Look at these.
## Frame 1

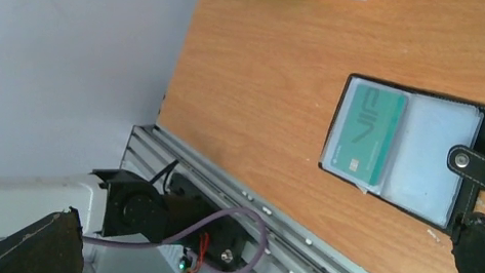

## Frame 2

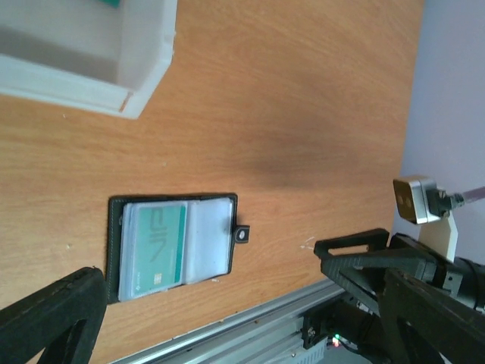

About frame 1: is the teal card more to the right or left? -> right
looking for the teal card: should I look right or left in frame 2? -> left
